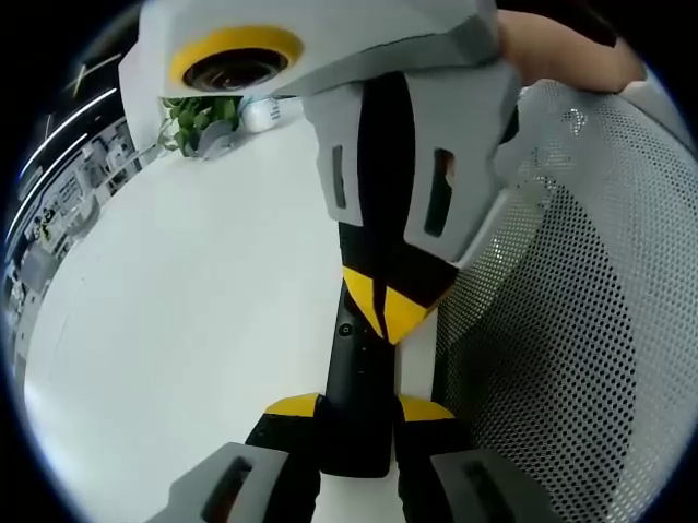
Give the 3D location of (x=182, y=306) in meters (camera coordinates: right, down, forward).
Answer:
(-0.154, 0.037, 0.169)

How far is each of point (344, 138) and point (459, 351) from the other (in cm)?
14.1

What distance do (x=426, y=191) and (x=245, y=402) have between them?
0.15 meters

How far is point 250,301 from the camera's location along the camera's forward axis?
17.0cm

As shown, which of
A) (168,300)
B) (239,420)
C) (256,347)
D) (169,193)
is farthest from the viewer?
(169,193)

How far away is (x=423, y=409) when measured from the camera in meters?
0.08

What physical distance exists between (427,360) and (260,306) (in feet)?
0.42

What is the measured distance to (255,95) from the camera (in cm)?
45.8

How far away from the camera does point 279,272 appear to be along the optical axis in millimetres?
190

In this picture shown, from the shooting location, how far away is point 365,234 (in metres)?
0.10

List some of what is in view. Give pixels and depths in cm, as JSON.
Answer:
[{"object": "broad white table", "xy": [185, 306], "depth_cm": 16.9}, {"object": "potted plant", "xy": [196, 118], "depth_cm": 40.6}]

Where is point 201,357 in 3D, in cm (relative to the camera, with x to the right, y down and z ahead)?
(-11.3, 7.0, 13.8)

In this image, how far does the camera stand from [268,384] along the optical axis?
0.414 feet

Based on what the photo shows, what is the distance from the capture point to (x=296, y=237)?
0.22 metres

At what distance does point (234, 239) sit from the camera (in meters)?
0.22

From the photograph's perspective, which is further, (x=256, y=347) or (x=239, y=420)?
(x=256, y=347)

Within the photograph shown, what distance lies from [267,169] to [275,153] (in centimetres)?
7.7

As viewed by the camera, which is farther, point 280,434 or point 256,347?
point 256,347
